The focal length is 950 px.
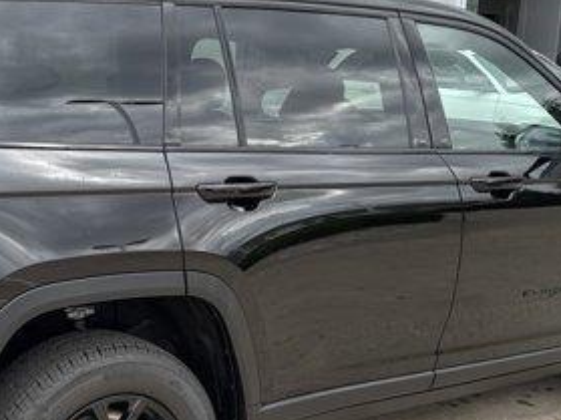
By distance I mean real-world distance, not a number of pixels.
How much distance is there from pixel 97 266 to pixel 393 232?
1147mm

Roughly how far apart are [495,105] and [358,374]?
49.7 inches

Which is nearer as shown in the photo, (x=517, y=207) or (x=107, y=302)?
(x=107, y=302)

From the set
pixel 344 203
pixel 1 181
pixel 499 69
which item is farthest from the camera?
pixel 499 69

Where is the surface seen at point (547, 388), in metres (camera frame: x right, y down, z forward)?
(1.32, 0.90, 4.92)

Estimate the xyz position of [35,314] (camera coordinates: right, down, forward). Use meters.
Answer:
(-0.65, 0.27, 2.45)

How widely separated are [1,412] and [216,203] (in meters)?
0.87

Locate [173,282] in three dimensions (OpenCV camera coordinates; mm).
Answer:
(-305, 207, 2708)

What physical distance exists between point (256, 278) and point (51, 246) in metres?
0.71

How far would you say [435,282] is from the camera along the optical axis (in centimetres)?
347

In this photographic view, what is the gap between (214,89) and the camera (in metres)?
2.97

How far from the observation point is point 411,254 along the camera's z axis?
11.0 feet

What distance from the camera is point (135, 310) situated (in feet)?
9.56

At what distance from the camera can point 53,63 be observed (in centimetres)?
265

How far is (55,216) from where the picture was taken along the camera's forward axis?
8.16ft

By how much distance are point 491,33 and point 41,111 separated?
197 cm

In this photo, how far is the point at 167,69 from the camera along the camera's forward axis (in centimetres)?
288

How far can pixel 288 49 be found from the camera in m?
3.20

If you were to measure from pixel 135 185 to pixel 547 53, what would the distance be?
1752 cm

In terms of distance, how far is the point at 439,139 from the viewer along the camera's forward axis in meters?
3.53

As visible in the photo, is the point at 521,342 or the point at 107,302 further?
the point at 521,342

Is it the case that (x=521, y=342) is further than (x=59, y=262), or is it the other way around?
(x=521, y=342)

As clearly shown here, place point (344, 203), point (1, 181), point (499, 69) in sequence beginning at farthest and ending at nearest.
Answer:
point (499, 69) > point (344, 203) > point (1, 181)
